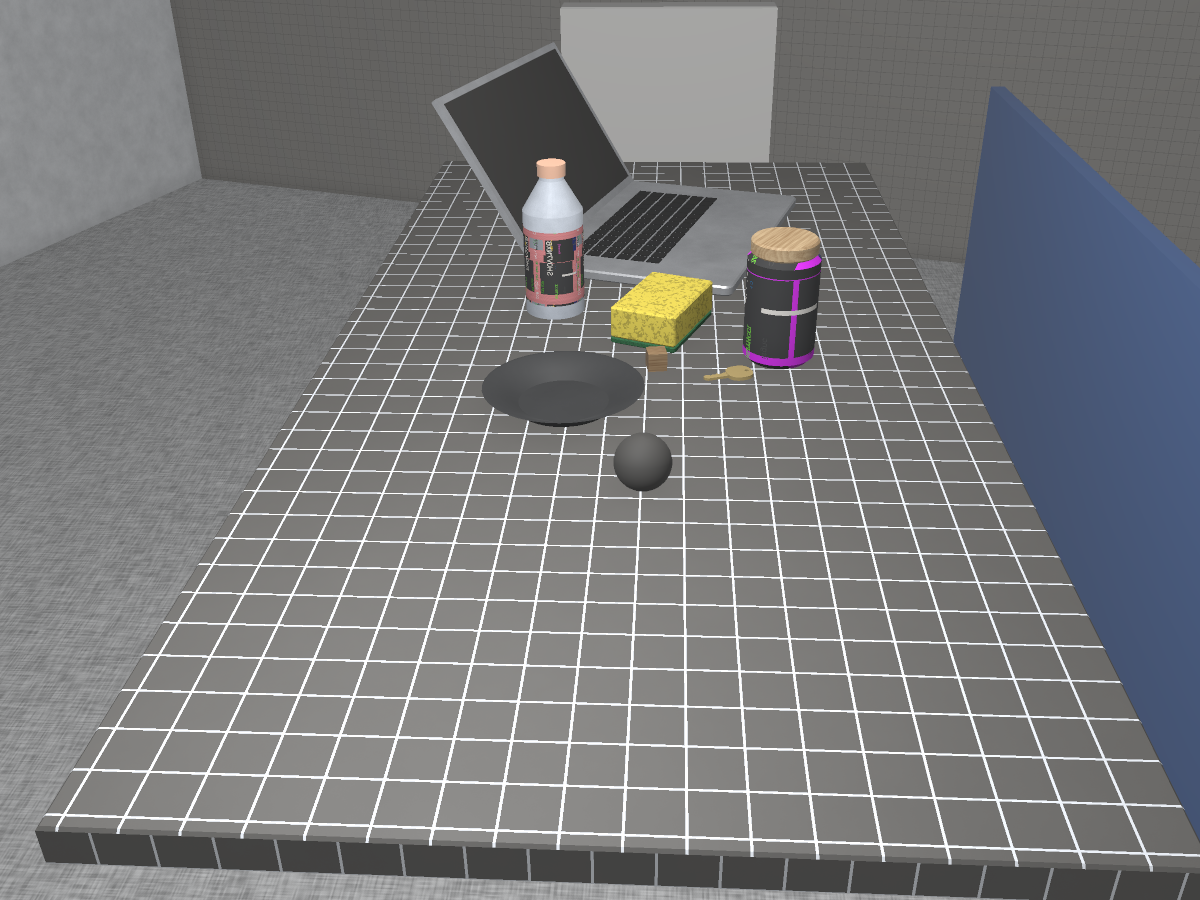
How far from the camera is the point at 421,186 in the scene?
3982 mm

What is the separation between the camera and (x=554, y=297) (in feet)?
4.179

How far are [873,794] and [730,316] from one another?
2.296 ft

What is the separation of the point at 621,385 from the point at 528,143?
0.500 m

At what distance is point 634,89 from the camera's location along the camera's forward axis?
10.878 feet

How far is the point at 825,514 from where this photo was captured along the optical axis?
3.080 feet

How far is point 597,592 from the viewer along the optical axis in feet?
2.795

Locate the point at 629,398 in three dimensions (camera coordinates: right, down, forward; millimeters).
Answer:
(27, -47, 1084)

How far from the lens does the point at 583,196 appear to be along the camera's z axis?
1552mm

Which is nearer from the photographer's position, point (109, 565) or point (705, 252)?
point (705, 252)

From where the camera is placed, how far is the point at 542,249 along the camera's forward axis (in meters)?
1.249

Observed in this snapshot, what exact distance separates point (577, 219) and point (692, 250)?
0.769ft

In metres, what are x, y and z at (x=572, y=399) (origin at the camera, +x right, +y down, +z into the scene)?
(-0.026, -0.048, 1.110)

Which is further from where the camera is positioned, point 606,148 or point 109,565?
point 109,565

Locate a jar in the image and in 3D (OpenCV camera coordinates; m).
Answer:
(781, 297), at (0.174, -0.146, 1.128)

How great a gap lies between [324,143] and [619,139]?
120.4cm

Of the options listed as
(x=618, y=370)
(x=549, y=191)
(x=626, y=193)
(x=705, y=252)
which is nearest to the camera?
(x=618, y=370)

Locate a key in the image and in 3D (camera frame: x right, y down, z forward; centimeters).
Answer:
(732, 374), at (13.0, -7.4, 115.4)

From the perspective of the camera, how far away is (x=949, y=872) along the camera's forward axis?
640mm
